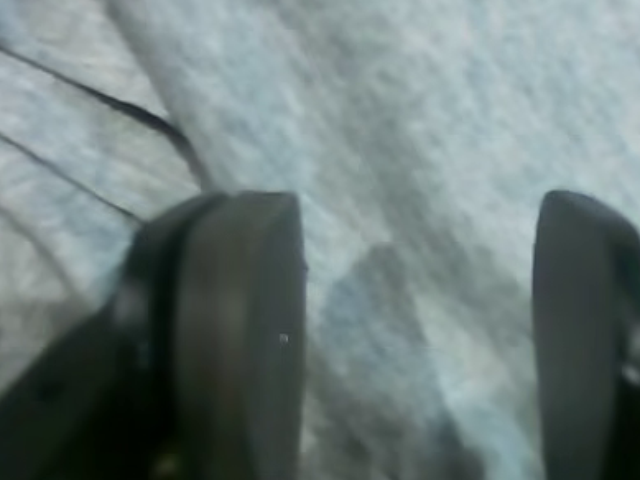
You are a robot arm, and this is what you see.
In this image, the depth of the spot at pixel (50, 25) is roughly 0.190 m.
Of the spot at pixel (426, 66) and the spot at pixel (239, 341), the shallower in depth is the spot at pixel (239, 341).
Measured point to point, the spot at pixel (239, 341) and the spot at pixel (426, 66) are 0.101 m apart.
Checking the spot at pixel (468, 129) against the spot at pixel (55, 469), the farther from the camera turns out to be the spot at pixel (468, 129).
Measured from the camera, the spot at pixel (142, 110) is 0.187 m away.
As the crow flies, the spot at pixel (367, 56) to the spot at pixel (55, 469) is 0.119 m.
